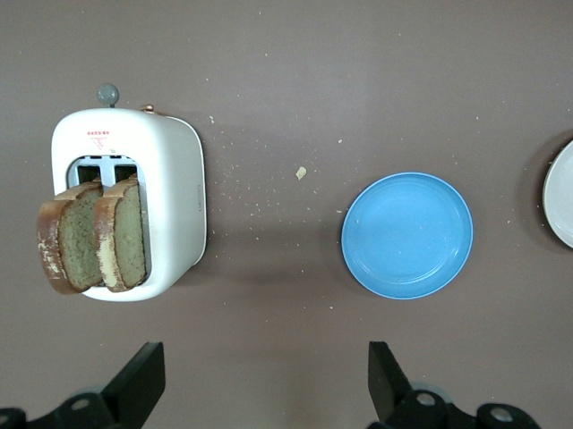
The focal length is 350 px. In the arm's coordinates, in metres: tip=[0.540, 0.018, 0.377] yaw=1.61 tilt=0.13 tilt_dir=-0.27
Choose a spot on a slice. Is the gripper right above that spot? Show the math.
Slice: at (66, 240)
Spot straight below the gripper: (292, 207)
Error right in the picture ≈ -0.207 m
Error up in the picture ≈ 0.012 m (measured in the arm's xy plane; from this camera angle, the point appears below the landing spot)
Picture right, in the arm's axes = (cos(yaw), sin(yaw)) = (cos(1.61), sin(1.61)) = (-0.039, 0.999)
Picture up, in the arm's axes = (-sin(yaw), cos(yaw)) = (-0.999, -0.039)
Move = error right × picture right + error up × picture up = -0.207 × (-0.039, 0.999) + 0.012 × (-0.999, -0.039) = (-0.004, -0.207) m
Target = tip + move = (0.540, 0.018) + (-0.004, -0.207) = (0.536, -0.189) m
Length of the move = √((-0.004)² + (-0.207)²) = 0.207 m
Lined up (within 0.02 m)? 0.207 ≥ 0.02, so no
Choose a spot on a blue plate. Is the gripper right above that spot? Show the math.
Blue plate: at (408, 228)
Spot straight below the gripper: (292, 207)
Error right in the picture ≈ 0.181 m
Error up in the picture ≈ -0.035 m
Picture right, in the arm's axes = (cos(yaw), sin(yaw)) = (cos(1.61), sin(1.61)) = (-0.039, 0.999)
Picture up, in the arm's axes = (-sin(yaw), cos(yaw)) = (-0.999, -0.039)
Move = error right × picture right + error up × picture up = 0.181 × (-0.039, 0.999) + (-0.035) × (-0.999, -0.039) = (0.028, 0.182) m
Target = tip + move = (0.540, 0.018) + (0.028, 0.182) = (0.568, 0.200) m
Length of the move = √(0.028² + 0.182²) = 0.184 m
Lined up (within 0.02 m)? 0.184 ≥ 0.02, so no
